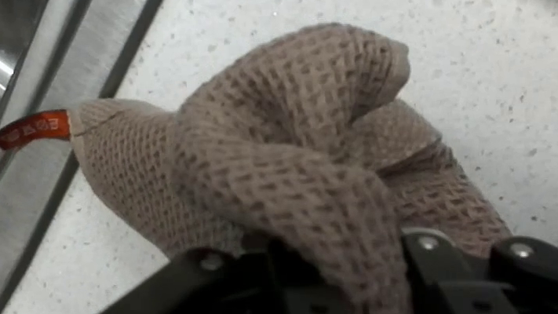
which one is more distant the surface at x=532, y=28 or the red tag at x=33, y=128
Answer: the red tag at x=33, y=128
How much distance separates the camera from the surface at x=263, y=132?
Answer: 14 cm
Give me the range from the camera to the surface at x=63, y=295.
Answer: 30 cm
